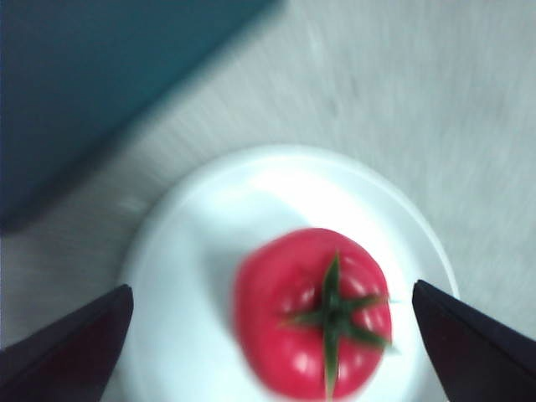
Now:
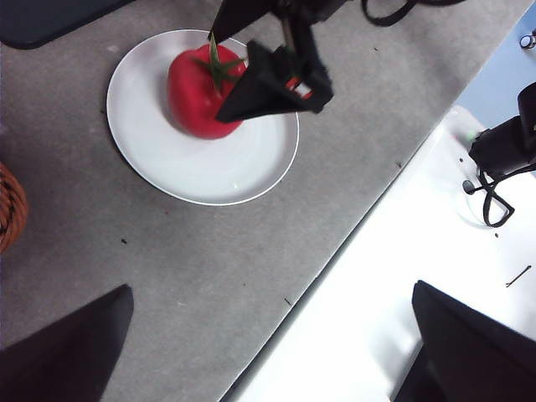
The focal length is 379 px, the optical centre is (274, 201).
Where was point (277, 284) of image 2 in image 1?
out of view
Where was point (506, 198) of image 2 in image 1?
out of view
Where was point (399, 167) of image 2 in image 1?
out of view
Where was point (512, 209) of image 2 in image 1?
out of view
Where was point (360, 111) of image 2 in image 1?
out of view
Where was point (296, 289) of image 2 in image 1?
out of view
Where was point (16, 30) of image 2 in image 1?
out of view
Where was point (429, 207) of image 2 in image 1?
out of view
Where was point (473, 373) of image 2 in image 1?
on the gripper
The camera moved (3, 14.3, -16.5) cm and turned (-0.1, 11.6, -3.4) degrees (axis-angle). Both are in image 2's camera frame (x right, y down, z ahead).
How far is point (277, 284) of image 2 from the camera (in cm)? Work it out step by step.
In image 1: out of view, so can't triangulate
Depth ≈ 36.5 cm
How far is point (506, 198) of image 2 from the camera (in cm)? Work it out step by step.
In image 1: out of view, so can't triangulate
Depth ≈ 51.1 cm
